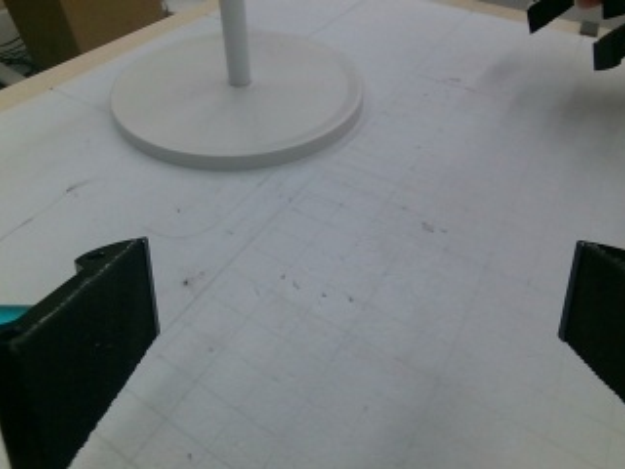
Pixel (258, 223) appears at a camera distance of twenty-six centimetres.
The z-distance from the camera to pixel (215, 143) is thirty centimetres.
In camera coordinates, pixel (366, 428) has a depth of eighteen centimetres.
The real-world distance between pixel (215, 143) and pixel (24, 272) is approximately fourteen centimetres.
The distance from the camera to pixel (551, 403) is nineteen centimetres.
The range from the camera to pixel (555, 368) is twenty centimetres.
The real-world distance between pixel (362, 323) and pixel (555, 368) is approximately ten centimetres.
